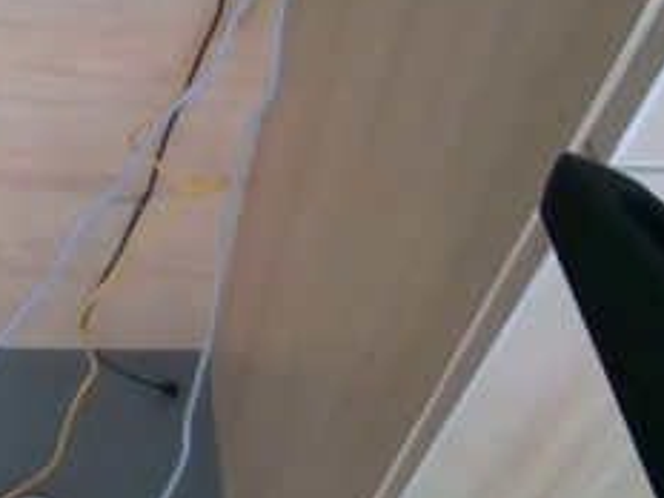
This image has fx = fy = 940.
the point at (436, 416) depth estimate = 57 cm.
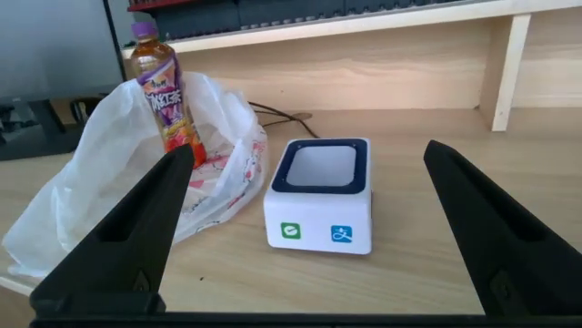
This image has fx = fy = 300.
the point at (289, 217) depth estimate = 28 cm.
